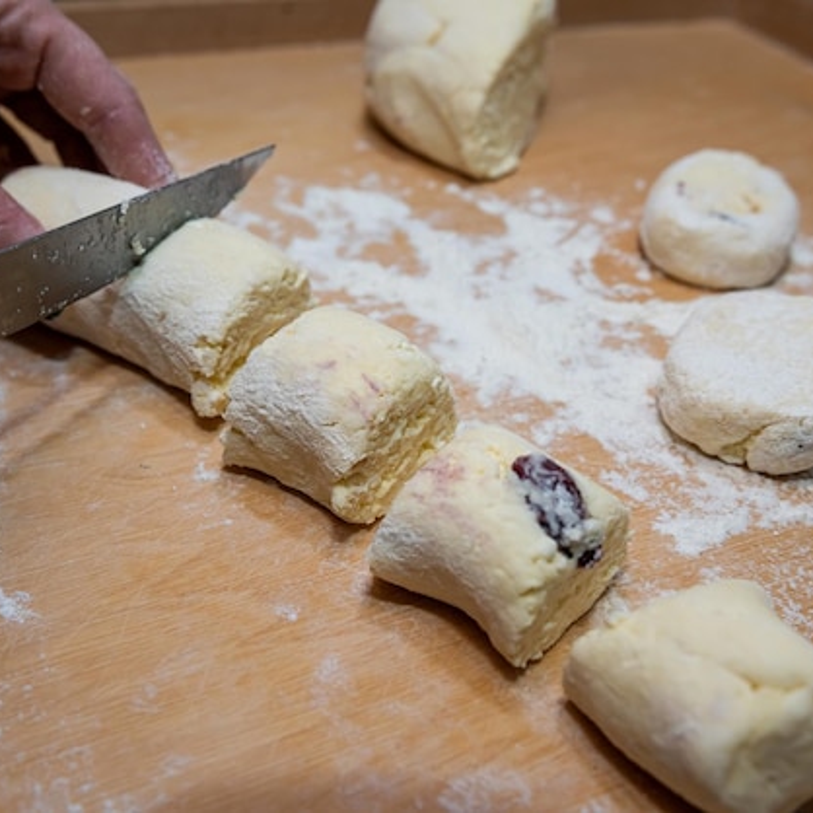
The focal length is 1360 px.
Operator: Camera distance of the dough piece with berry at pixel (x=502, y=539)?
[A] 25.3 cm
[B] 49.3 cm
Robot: [A] 25.3 cm
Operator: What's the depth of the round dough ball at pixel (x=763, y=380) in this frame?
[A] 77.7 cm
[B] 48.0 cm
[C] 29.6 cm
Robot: [C] 29.6 cm
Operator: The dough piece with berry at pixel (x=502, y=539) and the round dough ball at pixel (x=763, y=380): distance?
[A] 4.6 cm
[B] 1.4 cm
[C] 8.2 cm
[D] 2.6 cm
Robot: [C] 8.2 cm
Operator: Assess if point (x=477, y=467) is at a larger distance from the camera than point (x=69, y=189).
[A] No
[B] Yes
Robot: [A] No
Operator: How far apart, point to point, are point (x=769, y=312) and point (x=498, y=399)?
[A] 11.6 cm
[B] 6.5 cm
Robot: [B] 6.5 cm
